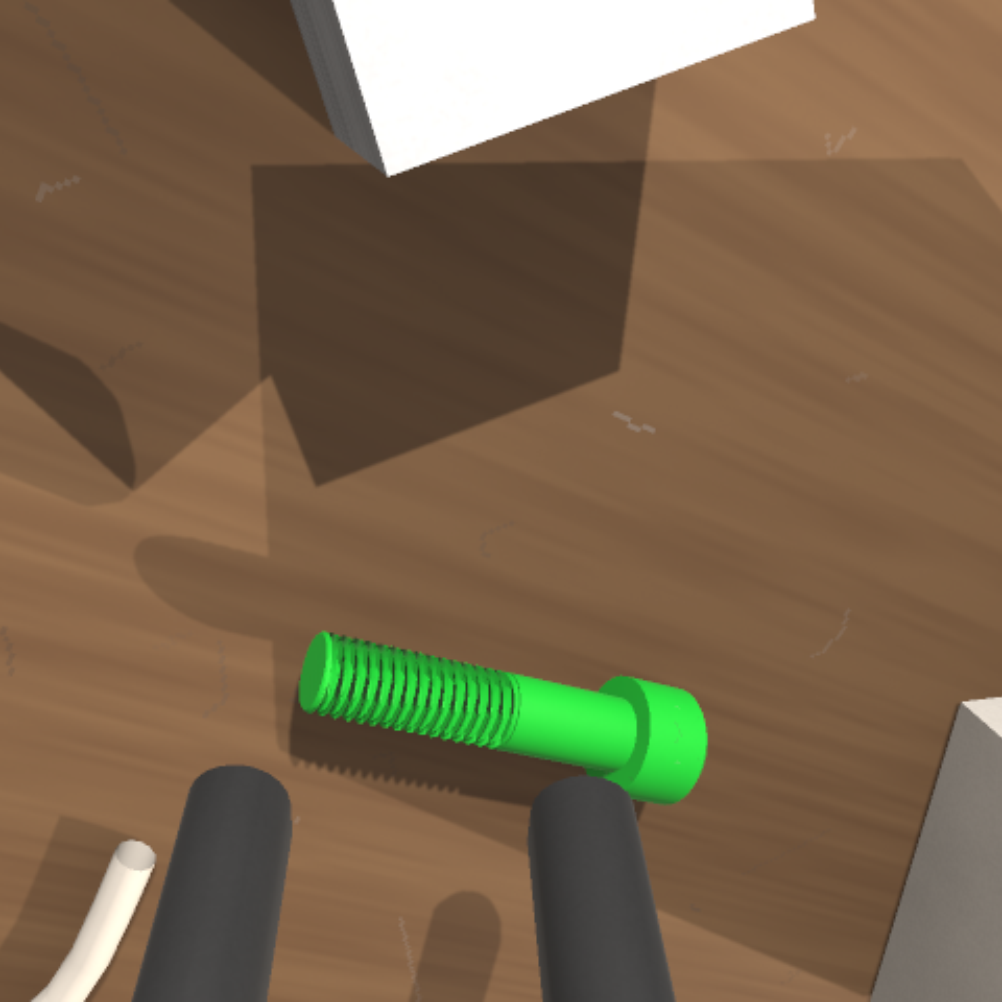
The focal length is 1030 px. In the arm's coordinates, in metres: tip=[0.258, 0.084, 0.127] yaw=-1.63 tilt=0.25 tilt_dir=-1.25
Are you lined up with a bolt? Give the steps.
Bolt: at (516, 712)
Where the gripper would land: (367, 672)
Offset right in the image ≈ 0.019 m
Offset up in the image ≈ 0.000 m
Image right, in the arm's axes = (cos(yaw), sin(yaw)) = (cos(-1.63), sin(-1.63)) = (-0.059, -0.998)
Image up, in the arm's axes = (-sin(yaw), cos(yaw)) = (0.998, -0.059)
Move = offset right × image right + offset up × image up = 0.019 × (-0.059, -0.998) + 0.000 × (0.998, -0.059) = (-0.001, -0.019) m
Goal = tip + move = (0.258, 0.084) + (-0.001, -0.019) = (0.257, 0.065) m
Length of the move = √((-0.001)² + (-0.019)²) = 0.019 m
Lined up (within 0.02 m)? 0.019 < 0.02, so yes
